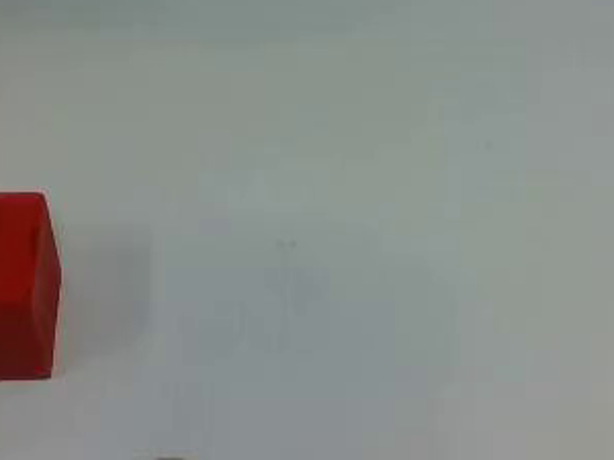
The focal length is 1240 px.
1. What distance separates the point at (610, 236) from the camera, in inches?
The range from the camera to the point at (610, 236) is 19.1in.
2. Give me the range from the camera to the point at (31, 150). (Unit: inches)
Looking through the camera, the point at (31, 150) is about 20.1in away.
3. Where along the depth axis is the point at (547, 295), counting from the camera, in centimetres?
The point at (547, 295) is at a depth of 46.7cm.
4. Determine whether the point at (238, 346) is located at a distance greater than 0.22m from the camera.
yes
